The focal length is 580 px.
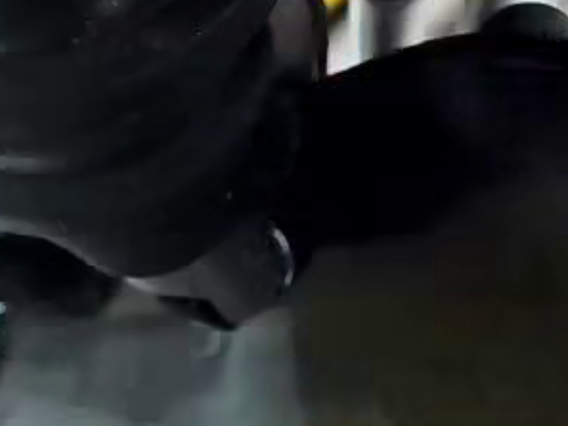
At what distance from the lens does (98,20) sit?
54 millimetres

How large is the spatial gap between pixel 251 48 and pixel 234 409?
0.08 metres

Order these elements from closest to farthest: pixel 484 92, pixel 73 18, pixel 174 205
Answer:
pixel 73 18 → pixel 174 205 → pixel 484 92

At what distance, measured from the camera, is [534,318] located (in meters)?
0.10

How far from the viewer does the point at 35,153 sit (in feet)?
0.21

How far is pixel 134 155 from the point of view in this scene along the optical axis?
0.07 metres

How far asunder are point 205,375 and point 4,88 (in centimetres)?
9.2

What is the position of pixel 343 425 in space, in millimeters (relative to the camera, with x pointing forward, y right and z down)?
(103, 10, 37)

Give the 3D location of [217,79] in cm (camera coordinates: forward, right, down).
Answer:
(7.0, -0.8, -1.6)

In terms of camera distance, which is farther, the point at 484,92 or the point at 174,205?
the point at 484,92

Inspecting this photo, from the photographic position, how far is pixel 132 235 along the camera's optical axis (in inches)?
2.99

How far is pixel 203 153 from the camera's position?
0.246 feet

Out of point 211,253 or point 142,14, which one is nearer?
point 142,14

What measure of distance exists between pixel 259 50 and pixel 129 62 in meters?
0.02

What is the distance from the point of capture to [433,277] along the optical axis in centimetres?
10.8

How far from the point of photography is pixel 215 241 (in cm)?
8.4

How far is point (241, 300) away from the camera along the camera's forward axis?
0.312 feet

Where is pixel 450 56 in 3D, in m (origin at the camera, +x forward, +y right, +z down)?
(0.126, 0.037, -0.035)

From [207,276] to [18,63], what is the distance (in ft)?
0.14

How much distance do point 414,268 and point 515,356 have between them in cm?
2.3

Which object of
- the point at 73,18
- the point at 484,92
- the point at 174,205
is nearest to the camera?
the point at 73,18

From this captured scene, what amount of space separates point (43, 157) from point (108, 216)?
11 millimetres

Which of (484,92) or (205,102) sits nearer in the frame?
(205,102)
